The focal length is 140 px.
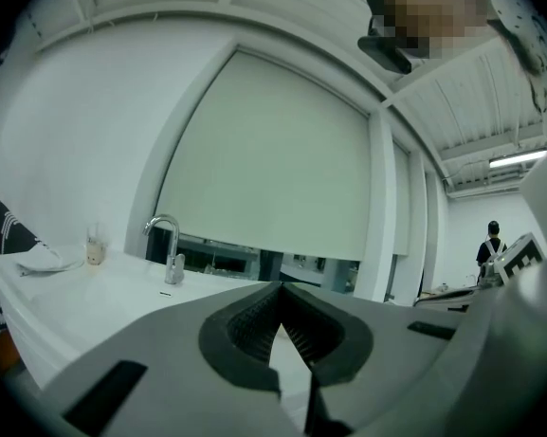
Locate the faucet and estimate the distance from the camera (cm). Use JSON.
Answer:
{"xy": [172, 257], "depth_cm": 45.7}

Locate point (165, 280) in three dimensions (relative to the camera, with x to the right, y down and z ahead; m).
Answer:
(-0.419, 0.241, 0.462)

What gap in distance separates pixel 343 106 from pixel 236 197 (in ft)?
4.631

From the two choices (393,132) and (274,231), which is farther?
(393,132)

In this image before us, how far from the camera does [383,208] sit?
3.431 ft

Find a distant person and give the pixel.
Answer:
[491, 242]

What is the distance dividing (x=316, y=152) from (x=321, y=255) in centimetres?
76.4

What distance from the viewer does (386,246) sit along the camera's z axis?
100.2 centimetres

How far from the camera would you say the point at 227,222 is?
0.788m

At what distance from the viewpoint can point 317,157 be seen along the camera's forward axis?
984mm

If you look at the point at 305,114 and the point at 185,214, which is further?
the point at 305,114

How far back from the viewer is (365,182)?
1.149 metres

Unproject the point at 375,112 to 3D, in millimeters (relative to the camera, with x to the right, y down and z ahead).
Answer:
(1190, -1240, 1201)

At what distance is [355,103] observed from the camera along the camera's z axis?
118.5cm

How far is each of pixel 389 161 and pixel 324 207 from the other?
919 mm

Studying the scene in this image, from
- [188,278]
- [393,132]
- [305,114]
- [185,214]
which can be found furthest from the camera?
[393,132]

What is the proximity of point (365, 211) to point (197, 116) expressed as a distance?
1484 millimetres

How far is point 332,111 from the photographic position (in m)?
1.071

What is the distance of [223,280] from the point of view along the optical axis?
1.958 ft
